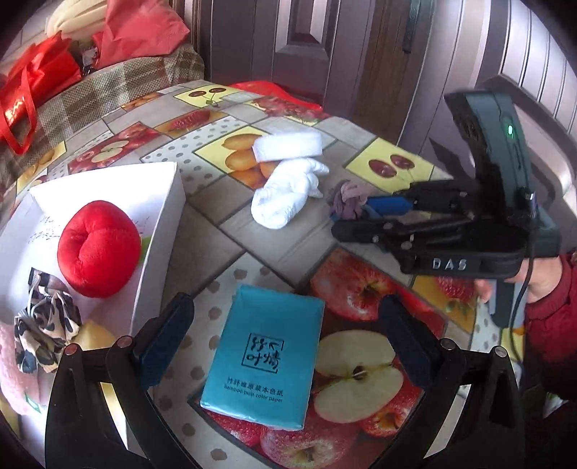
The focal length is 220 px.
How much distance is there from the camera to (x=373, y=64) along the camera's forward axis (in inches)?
12.50

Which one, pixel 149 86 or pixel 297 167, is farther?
pixel 149 86

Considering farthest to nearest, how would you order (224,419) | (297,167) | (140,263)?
(297,167), (140,263), (224,419)

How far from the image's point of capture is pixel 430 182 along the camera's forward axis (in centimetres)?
17.5

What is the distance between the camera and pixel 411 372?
6.4 cm

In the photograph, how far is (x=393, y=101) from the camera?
348 mm

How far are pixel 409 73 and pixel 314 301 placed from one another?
1.454 ft

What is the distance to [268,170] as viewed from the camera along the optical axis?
23.4 centimetres

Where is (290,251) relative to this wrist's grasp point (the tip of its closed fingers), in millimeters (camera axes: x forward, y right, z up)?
(41, 4, 23)

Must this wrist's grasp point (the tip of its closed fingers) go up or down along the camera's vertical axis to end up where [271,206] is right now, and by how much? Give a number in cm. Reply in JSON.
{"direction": "up", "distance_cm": 5.6}

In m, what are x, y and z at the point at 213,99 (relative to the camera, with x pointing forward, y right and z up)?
(0.375, -0.147, 0.280)

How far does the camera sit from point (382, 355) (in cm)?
12.3

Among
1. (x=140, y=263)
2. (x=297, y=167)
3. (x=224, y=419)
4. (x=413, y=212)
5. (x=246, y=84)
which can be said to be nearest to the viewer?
(x=224, y=419)

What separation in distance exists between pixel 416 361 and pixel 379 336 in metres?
0.074

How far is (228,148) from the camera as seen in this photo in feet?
0.843

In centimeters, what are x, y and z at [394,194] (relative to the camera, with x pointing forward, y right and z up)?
(17.9, 9.7, 3.7)

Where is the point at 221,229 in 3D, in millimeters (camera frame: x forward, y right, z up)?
(179, -53, 5)

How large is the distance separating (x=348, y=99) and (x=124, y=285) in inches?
25.10

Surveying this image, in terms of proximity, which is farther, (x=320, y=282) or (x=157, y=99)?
(x=157, y=99)

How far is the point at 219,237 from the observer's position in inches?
6.82

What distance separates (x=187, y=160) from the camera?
0.237 meters

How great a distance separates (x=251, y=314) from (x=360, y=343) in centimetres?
7.5

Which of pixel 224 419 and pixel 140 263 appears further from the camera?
pixel 140 263

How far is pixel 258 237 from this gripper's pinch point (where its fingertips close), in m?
0.061

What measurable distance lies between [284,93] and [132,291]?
718mm

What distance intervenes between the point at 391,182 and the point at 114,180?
0.311 meters

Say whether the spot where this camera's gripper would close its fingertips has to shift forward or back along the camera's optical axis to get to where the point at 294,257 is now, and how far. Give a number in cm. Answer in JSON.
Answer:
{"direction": "forward", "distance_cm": 3.7}
